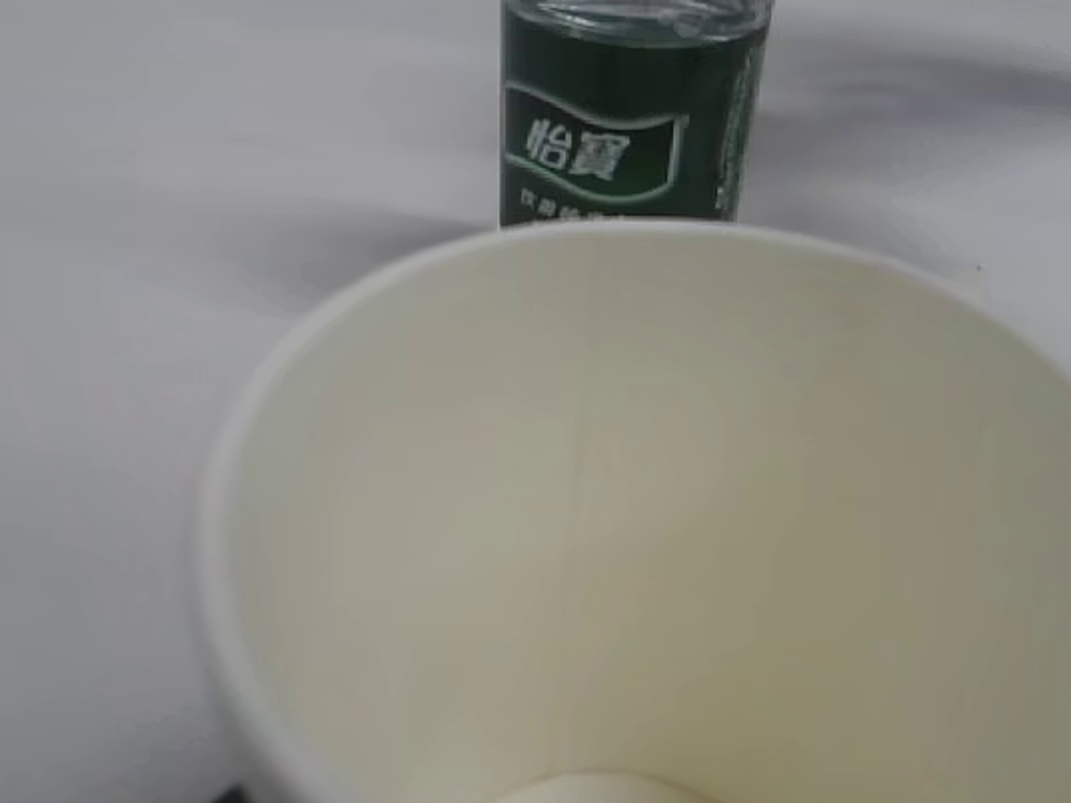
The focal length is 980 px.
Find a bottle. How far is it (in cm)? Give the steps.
Pixel: (628, 98)
Endpoints: (504, 112), (752, 112)
Span in the image = 752 - 504 = 248 px
Physical span ≈ 5.3 cm
Depth = focal length * physical span / span in the image = 980 * 5.3 / 248 = 20.9 cm
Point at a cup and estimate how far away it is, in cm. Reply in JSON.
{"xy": [690, 598], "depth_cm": 13.5}
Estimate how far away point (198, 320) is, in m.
0.24
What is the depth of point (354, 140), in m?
0.33
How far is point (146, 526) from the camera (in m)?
0.19
